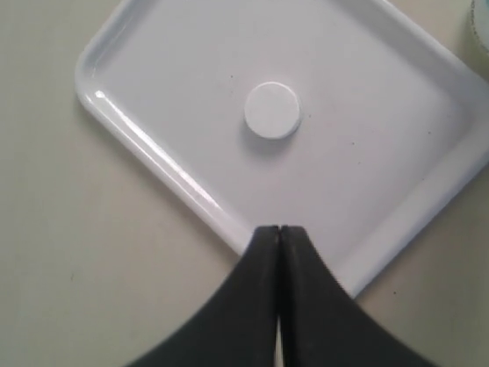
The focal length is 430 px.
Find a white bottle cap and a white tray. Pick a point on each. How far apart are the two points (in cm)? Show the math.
White bottle cap: at (273, 110), depth ≈ 29.8 cm
White tray: at (395, 128), depth ≈ 29.3 cm
Offset across the image ≈ 8.4 cm
Depth offset = 29.8 − 29.3 = 0.5 cm
Total distance = √(offset across the image² + depth offset²) = √(8.4² + 0.5²) = 8.4 cm
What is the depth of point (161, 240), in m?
0.319
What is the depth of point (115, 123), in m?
0.319
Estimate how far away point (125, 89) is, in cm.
32.4
